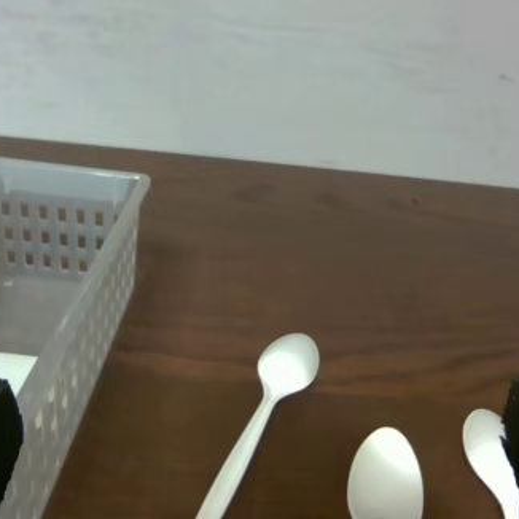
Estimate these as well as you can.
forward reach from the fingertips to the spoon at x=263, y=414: 15.8 centimeters
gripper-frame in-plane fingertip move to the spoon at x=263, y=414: right: 0.6 centimeters, down: 15.2 centimeters
